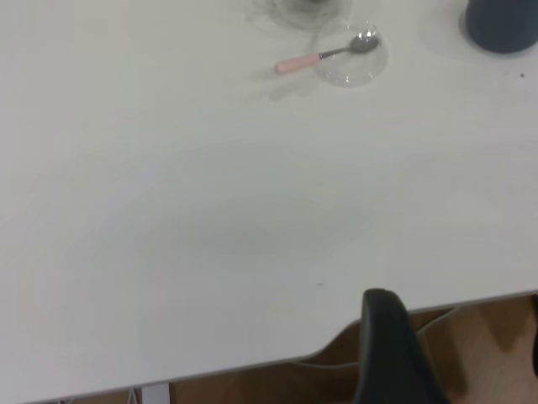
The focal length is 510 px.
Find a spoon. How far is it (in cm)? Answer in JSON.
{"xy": [365, 42], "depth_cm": 58.0}
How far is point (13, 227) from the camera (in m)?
0.49
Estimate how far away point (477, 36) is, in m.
0.59
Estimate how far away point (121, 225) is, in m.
0.49
